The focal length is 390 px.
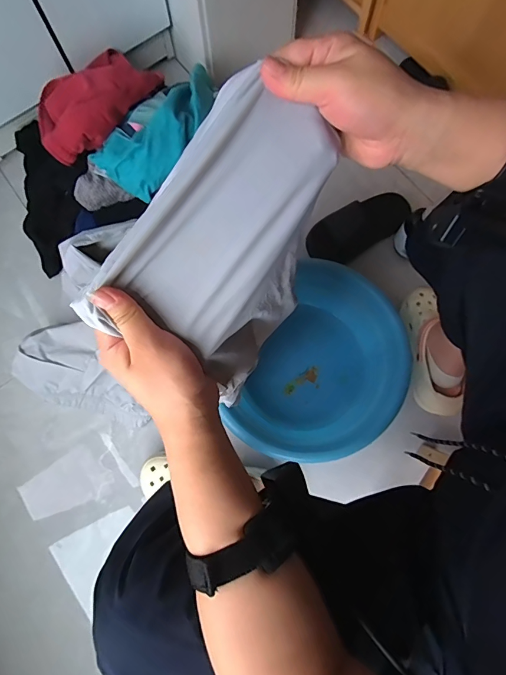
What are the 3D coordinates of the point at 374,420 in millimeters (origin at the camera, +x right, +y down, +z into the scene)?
(229, 156, 727)

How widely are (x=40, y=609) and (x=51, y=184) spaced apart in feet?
2.927

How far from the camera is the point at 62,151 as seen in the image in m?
0.762

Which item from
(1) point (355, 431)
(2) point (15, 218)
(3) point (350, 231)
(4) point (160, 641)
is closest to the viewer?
(4) point (160, 641)

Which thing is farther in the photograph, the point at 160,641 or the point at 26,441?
the point at 26,441

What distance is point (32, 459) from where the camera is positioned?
0.835 meters

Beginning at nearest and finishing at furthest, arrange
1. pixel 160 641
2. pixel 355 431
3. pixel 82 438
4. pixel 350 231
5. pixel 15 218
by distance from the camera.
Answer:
pixel 160 641 → pixel 355 431 → pixel 82 438 → pixel 350 231 → pixel 15 218

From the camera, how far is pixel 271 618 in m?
0.251

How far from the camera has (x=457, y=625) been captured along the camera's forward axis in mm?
332

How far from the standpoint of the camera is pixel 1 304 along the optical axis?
93.9 centimetres

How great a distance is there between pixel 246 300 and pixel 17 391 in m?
0.800

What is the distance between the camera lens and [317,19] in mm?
1188

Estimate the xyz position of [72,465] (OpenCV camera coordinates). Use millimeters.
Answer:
(-375, 266, 800)

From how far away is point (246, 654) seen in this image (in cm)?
24.1

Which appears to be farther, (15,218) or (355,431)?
(15,218)

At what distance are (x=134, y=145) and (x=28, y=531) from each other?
807 millimetres

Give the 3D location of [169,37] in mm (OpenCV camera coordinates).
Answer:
(-219, -786, 1012)

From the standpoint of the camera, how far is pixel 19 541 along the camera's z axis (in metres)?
0.791

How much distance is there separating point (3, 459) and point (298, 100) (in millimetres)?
916

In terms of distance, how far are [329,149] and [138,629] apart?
371mm

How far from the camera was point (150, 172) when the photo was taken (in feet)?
2.519

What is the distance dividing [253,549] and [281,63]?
0.333 m

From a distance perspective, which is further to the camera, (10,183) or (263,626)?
(10,183)
